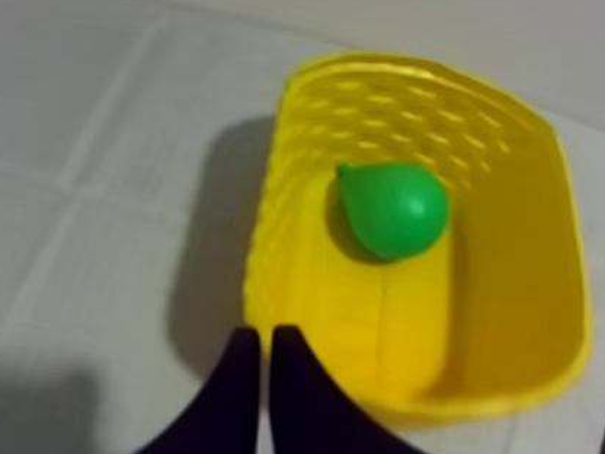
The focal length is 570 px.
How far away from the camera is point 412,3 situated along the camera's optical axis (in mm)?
480

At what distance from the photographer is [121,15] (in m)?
0.508

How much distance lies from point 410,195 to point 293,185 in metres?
0.083

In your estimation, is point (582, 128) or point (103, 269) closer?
point (103, 269)

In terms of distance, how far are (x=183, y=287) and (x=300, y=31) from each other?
11.34 inches

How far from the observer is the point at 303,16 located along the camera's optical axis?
51.4 centimetres

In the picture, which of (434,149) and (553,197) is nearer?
(553,197)

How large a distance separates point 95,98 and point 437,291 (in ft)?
1.046

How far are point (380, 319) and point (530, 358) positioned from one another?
111 mm

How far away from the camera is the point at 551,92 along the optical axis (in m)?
0.520

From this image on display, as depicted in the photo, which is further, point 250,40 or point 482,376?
point 250,40

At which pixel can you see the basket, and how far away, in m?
(527,312), 0.324 m

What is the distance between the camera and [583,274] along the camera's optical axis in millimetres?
287

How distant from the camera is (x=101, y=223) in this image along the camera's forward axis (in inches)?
15.33

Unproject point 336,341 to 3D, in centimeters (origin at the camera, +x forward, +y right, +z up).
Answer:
(36.4, 2.3, -7.5)

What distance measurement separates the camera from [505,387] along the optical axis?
30.5 cm

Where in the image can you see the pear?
(393, 210)

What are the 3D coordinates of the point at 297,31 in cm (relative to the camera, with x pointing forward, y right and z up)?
(52.7, -0.3, 19.1)

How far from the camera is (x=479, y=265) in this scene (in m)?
0.396
